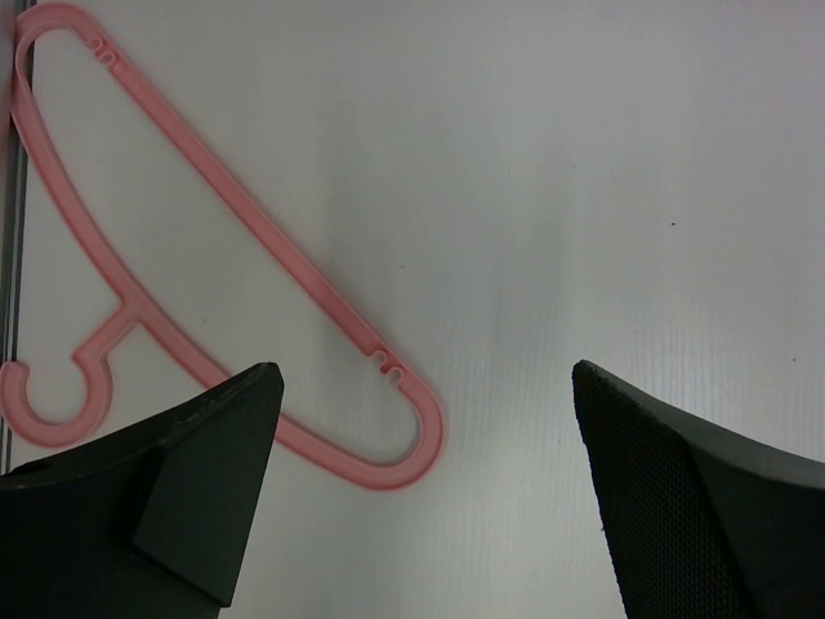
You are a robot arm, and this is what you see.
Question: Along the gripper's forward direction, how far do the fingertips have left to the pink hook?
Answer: 13.6 centimeters

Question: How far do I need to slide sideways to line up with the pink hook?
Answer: 19.2 centimeters to the left

